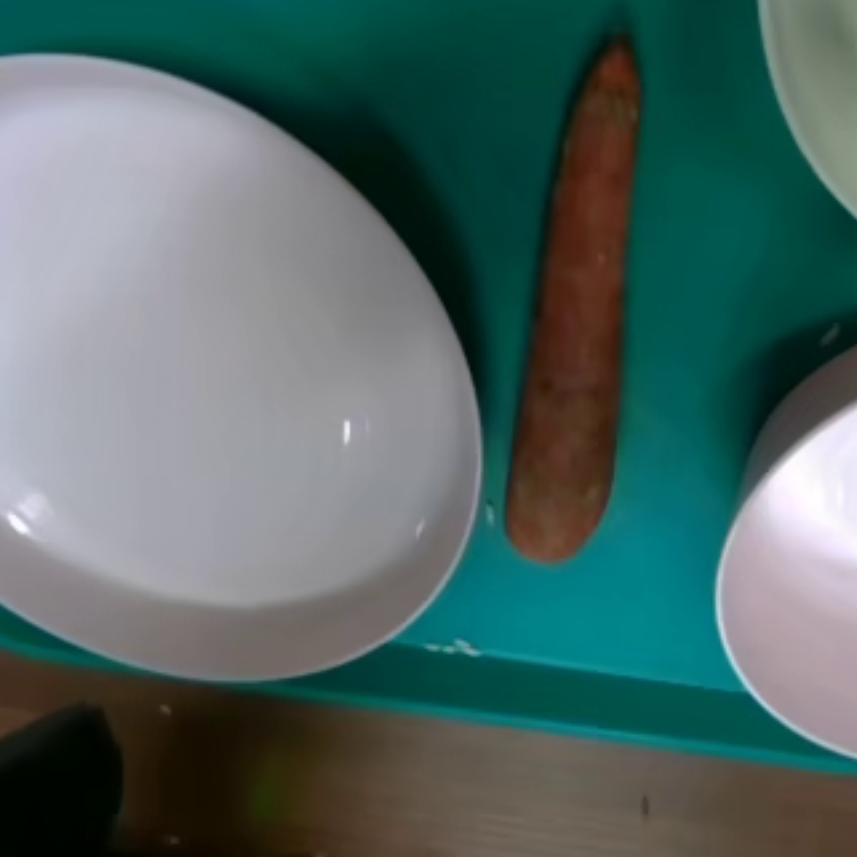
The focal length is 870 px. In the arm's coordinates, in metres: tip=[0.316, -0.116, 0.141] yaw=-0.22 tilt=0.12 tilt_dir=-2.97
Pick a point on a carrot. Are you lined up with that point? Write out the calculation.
Carrot: at (569, 412)
Where the gripper would land: (571, 331)
Gap right in the picture ≈ 0.000 m
Gap up in the picture ≈ -0.019 m
Picture right, in the arm's axes = (cos(yaw), sin(yaw)) = (cos(-0.22), sin(-0.22)) = (0.976, -0.218)
Picture up, in the arm's axes = (-sin(yaw), cos(yaw)) = (0.218, 0.976)
Move = gap right × picture right + gap up × picture up = 0.000 × (0.976, -0.218) + (-0.019) × (0.218, 0.976) = (-0.004, -0.019) m
Goal = tip + move = (0.316, -0.116) + (-0.004, -0.019) = (0.312, -0.135) m
Distance to move = √((-0.004)² + (-0.019)²) = 0.019 m
Lined up (within 0.02 m)? 0.019 < 0.02, so yes
